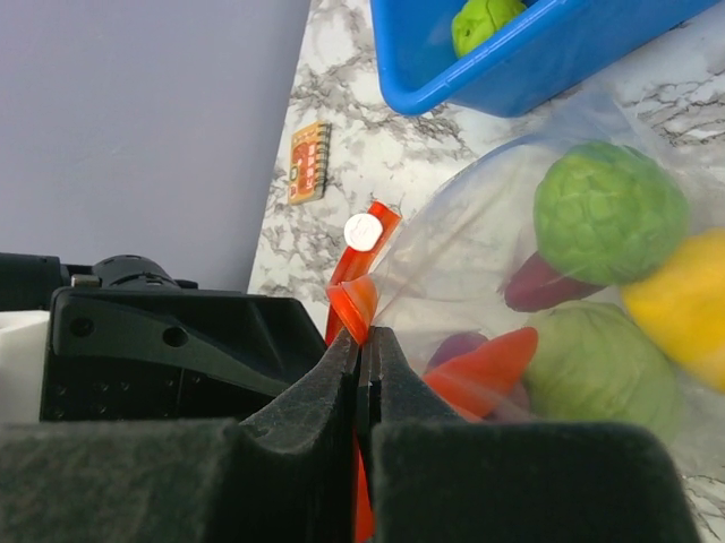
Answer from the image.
point <92, 173> vs point <228, 169> nearer: Point <92, 173>.
point <165, 438> camera depth: 0.03 m.
camera-to-point <238, 327> distance: 0.22 m.
closer: point <445, 48> or point <0, 125>: Point <445, 48>.
